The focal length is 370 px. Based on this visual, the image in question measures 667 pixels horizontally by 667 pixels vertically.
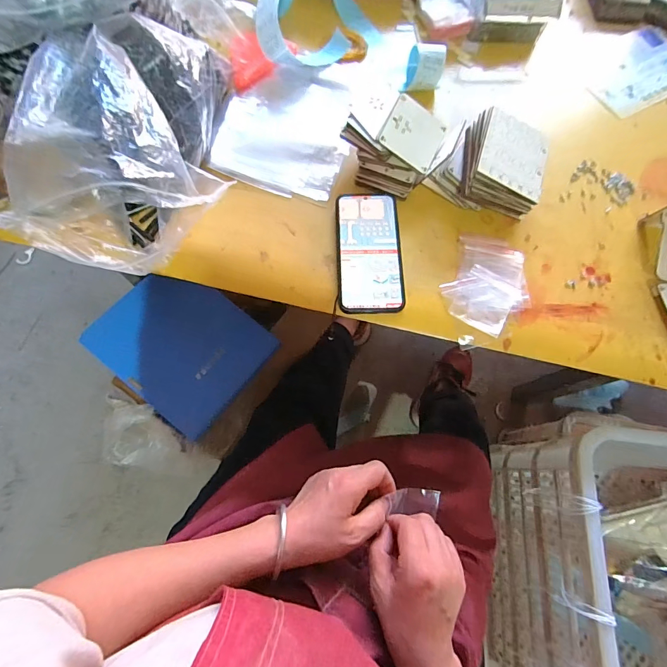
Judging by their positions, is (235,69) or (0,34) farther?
(235,69)

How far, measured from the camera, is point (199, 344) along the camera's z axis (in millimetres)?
758

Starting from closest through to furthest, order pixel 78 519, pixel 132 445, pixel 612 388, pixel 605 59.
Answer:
pixel 605 59 < pixel 132 445 < pixel 78 519 < pixel 612 388

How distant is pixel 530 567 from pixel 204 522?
478 millimetres

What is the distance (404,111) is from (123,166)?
32.5 cm

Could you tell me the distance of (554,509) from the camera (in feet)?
1.71

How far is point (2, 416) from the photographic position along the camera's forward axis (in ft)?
3.47

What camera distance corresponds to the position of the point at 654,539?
67.1 centimetres

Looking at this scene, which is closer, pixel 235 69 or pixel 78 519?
pixel 235 69

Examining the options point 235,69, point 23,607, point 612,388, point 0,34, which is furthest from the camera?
point 612,388

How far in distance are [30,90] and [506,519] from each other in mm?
855

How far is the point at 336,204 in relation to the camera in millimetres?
473

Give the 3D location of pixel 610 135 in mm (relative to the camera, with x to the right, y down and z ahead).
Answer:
(418, -298, 561)

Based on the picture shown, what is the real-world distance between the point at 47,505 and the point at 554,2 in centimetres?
154.5

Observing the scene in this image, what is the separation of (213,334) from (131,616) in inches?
20.43

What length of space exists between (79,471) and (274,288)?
0.90 m

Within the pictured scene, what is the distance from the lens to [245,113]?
1.725ft

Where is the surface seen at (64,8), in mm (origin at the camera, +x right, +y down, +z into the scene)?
(-286, -345, 388)

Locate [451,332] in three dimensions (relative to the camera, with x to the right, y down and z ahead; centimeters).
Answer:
(13.7, -0.1, 43.2)

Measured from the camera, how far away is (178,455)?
743 mm

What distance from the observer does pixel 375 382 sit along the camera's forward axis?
1.18 metres

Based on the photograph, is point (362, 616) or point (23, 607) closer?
point (23, 607)

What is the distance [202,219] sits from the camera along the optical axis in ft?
1.46
